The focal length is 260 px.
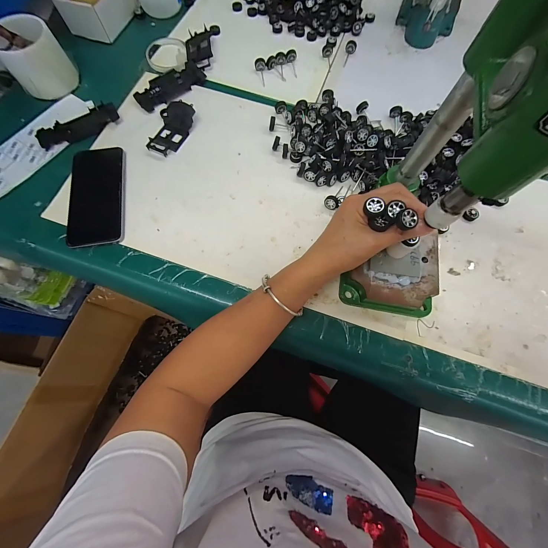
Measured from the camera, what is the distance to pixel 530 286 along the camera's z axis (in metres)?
0.347

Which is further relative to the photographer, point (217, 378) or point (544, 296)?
point (544, 296)

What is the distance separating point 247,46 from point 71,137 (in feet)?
1.170

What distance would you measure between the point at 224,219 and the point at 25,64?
37.8 cm

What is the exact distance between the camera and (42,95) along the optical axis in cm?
41.6

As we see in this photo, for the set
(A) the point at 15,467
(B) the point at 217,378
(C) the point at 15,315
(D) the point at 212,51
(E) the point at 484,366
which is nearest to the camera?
(B) the point at 217,378

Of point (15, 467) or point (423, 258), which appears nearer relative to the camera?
point (423, 258)

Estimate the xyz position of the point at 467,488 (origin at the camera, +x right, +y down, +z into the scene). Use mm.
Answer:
(705, 781, 930)

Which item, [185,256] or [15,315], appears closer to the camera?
[185,256]

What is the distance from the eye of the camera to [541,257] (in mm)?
356

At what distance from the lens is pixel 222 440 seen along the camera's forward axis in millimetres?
399

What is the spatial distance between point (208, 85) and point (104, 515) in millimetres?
562

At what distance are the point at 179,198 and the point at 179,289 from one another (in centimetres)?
14.1

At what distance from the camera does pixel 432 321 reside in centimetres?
33.2

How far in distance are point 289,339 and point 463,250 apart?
0.276m

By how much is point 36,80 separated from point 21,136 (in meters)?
0.090

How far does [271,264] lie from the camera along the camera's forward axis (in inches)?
13.84

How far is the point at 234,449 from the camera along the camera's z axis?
0.379 m

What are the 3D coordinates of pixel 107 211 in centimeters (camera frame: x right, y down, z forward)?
(-23.4, -8.8, 35.9)

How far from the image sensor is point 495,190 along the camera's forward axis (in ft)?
0.579

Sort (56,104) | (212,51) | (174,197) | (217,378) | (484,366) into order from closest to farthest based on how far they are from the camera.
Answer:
(217,378) → (484,366) → (174,197) → (56,104) → (212,51)

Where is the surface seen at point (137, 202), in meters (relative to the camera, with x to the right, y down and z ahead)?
(-0.199, -0.104, 0.373)

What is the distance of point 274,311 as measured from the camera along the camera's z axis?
28.4 centimetres
